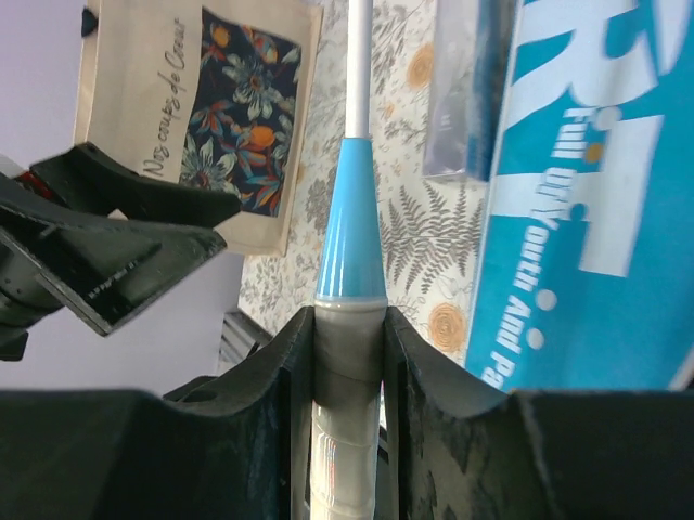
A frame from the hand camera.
Tell me the distance between the spot at pixel x=275, y=504 and the spot at pixel x=284, y=319. (in mm)
517 mm
Tell me the distance between the spot at pixel x=310, y=143 and the spot at pixel x=459, y=280. (in mm)
314 mm
Tell me the distance between the spot at pixel x=395, y=419 and the spot at pixel x=668, y=134. (in mm)
205 mm
The spot at pixel x=342, y=288 or the spot at pixel x=395, y=419: which one is farther away from the camera?
the spot at pixel x=342, y=288
Is the spot at pixel x=310, y=143 in excess of 1300 mm from the lens?
no
what depth is the spot at pixel x=459, y=280 at
(in mm)
335 mm
the depth at the spot at pixel x=284, y=319 (mm)?
583 mm
Between the spot at pixel x=668, y=134 and the spot at pixel x=275, y=504, which is nearer the lens?
the spot at pixel x=275, y=504
